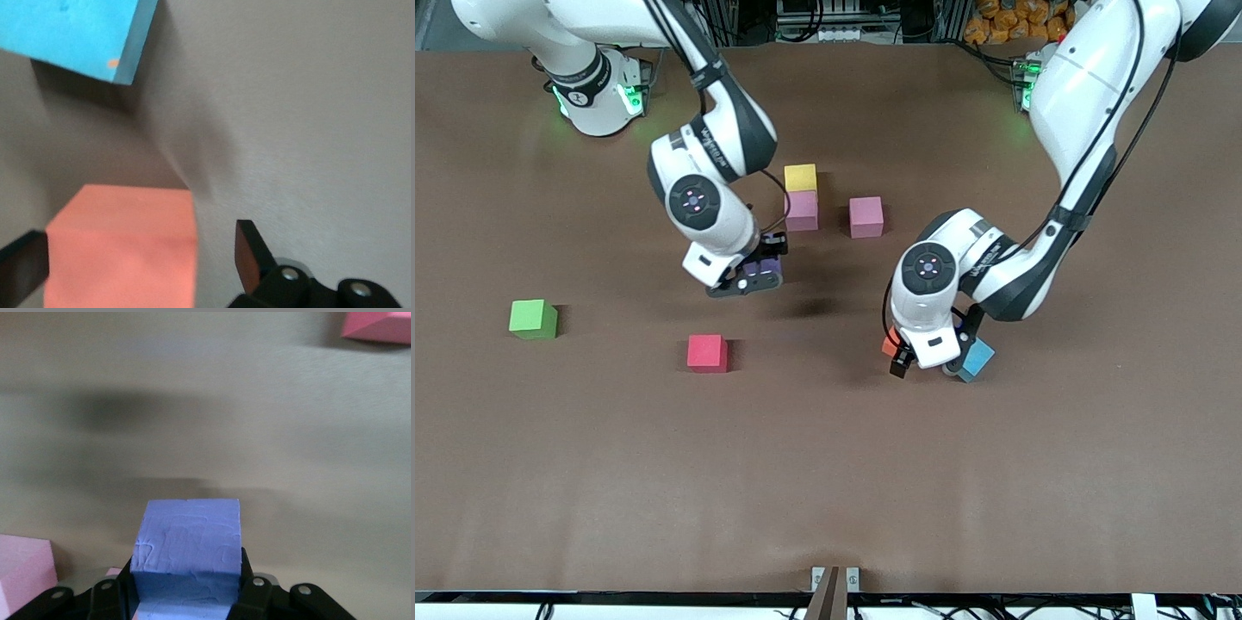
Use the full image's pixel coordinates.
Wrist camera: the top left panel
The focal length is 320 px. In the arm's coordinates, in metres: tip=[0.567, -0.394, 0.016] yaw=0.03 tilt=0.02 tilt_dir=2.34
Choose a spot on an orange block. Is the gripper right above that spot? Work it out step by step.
Orange block: at (120, 247)
Spot straight below the gripper: (141, 235)
Error right in the image ≈ -0.006 m
Error up in the image ≈ 0.012 m (measured parallel to the ground, though from here the point appears below the landing spot)
Image right, in the arm's axes = (cos(yaw), sin(yaw)) = (cos(0.03), sin(0.03)) = (1.000, 0.030)
Image up, in the arm's axes = (-sin(yaw), cos(yaw)) = (-0.030, 1.000)
Move = error right · image right + error up · image up = -0.006 · (1.000, 0.030) + 0.012 · (-0.030, 1.000) = (-0.006, 0.012) m
Target = tip + move = (0.567, -0.394) + (-0.006, 0.012) = (0.561, -0.382) m
Length of the move = √((-0.006)² + 0.012²) = 0.013 m
Lined up (within 0.02 m)? 0.013 < 0.02, so yes
